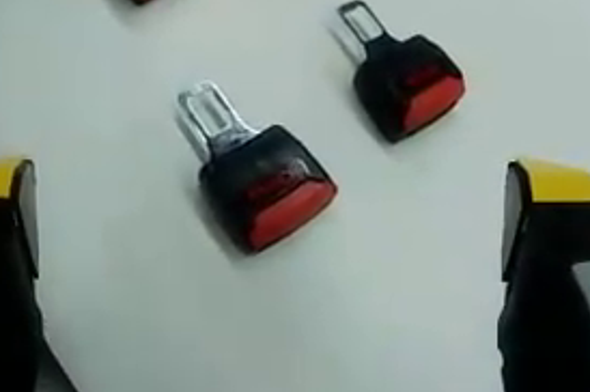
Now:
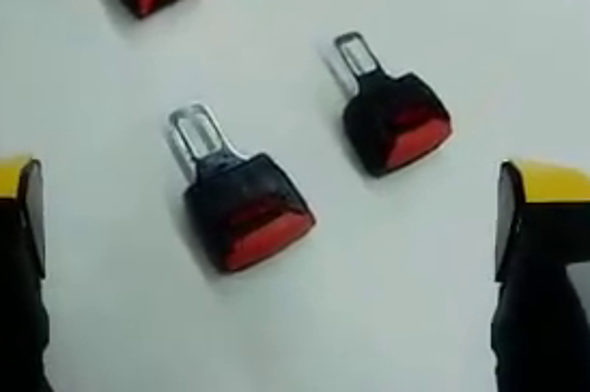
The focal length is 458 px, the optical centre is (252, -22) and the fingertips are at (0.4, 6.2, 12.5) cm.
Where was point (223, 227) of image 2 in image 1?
[243, 202]
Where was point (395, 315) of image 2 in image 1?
[423, 279]
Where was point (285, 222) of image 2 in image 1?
[306, 193]
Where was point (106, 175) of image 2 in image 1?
[118, 162]
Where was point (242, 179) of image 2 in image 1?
[256, 153]
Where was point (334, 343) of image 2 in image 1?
[365, 313]
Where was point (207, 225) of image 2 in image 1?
[225, 202]
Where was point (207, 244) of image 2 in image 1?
[227, 222]
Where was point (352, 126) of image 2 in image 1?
[363, 92]
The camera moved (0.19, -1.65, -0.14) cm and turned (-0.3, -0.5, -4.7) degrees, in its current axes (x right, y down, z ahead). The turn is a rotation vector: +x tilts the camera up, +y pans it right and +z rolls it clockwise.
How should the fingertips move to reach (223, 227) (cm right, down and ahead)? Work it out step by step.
Match in image 1: (243, 202)
Lens distortion: too large to triangulate
Estimated depth ≈ 18.1 cm
Right of the camera ≈ -1.3 cm
Down from the camera ≈ 11.0 cm
Offset = (right, down, depth) - fingertips = (-1.3, 11.0, 18.1) - (0.4, 6.2, 12.5) = (-1.7, 4.8, 5.6) cm
Between the fingers? no
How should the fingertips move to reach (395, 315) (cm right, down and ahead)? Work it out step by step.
Match in image 1: (423, 279)
Lens distortion: too large to triangulate
Estimated depth ≈ 17.5 cm
Right of the camera ≈ 7.2 cm
Down from the camera ≈ 16.9 cm
Offset = (right, down, depth) - fingertips = (7.2, 16.9, 17.5) - (0.4, 6.2, 12.5) = (6.8, 10.7, 5.0) cm
Between the fingers? no
